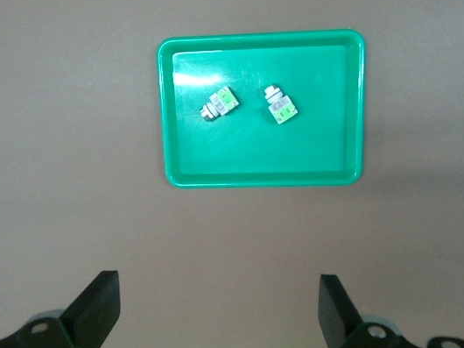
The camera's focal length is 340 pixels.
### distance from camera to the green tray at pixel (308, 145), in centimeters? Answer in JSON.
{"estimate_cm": 59.1}

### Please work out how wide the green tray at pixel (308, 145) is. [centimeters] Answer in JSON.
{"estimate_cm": 33.8}

